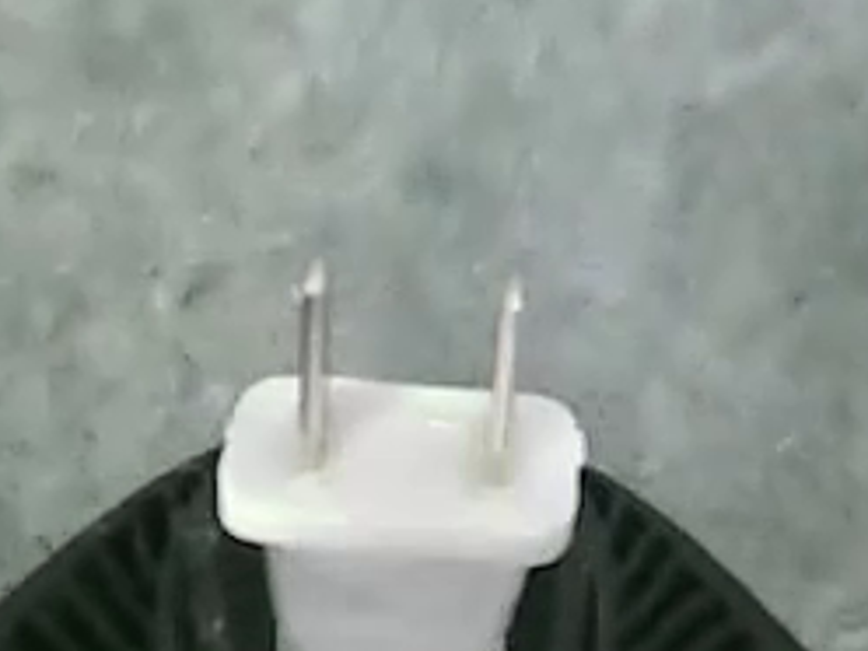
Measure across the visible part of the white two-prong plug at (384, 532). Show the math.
Physical span: about 2.6 cm
Edge pixels: (226, 447), (513, 602)
Apparent span = sqrt((513 - 226)^2 + (602 - 447)^2) = 326 px
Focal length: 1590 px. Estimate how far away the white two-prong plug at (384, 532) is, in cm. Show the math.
Depth = focal length * physical span / apparent span = 1590 * 2.6 / 326 = 12.7 cm
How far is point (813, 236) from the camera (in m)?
0.22
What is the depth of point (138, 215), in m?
0.22
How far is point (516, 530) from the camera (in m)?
0.12
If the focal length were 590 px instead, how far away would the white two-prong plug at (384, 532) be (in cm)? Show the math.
Depth = focal length * physical span / apparent span = 590 * 2.6 / 326 = 4.7 cm
